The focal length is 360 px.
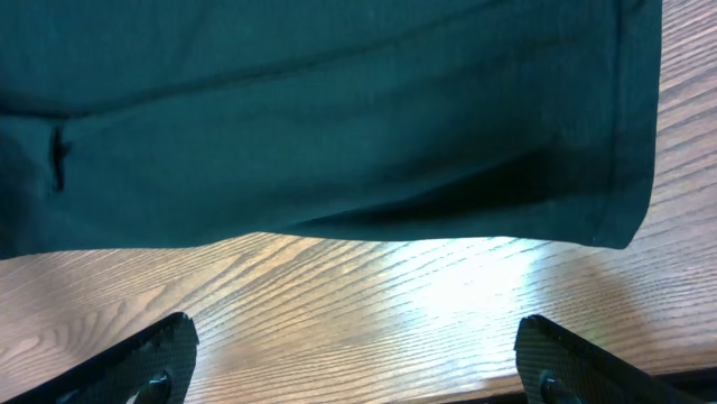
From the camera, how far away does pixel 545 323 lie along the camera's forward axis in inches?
3.30

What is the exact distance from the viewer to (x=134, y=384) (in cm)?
7.0

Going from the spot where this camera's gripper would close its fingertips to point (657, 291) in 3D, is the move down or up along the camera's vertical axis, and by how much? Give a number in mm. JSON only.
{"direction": "down", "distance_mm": 25}

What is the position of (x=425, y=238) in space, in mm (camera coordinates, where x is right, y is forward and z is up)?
(50, 259, -27)

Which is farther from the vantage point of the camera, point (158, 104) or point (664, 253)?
point (158, 104)

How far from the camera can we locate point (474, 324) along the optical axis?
28.4 cm

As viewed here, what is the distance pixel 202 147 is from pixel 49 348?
0.407 metres

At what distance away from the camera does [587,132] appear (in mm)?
209

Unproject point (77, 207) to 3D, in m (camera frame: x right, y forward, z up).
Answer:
(-0.256, 0.332, -0.006)

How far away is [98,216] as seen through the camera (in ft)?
1.082

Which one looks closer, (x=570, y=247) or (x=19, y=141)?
(x=570, y=247)

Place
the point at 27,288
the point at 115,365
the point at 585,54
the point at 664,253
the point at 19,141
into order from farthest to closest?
the point at 27,288
the point at 19,141
the point at 664,253
the point at 585,54
the point at 115,365

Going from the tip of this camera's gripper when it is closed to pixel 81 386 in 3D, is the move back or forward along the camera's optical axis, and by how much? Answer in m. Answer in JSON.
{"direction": "back", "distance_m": 0.037}

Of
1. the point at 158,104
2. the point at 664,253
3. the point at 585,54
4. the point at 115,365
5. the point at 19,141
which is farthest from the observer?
the point at 19,141

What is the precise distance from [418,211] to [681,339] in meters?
0.200

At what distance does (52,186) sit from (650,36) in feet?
1.509

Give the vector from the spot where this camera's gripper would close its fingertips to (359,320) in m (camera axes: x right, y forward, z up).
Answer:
(0.003, 0.217, -0.068)

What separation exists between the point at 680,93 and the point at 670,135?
2.2cm

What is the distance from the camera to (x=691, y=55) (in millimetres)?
183

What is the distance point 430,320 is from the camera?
293mm

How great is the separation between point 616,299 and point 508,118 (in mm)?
149

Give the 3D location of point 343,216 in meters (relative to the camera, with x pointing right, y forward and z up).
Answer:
(-0.009, 0.270, -0.011)

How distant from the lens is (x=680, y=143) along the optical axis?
200mm

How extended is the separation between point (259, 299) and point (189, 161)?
136mm

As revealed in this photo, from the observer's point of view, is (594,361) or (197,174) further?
(197,174)

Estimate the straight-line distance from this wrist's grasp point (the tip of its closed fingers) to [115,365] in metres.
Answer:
0.053

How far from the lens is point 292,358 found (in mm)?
354
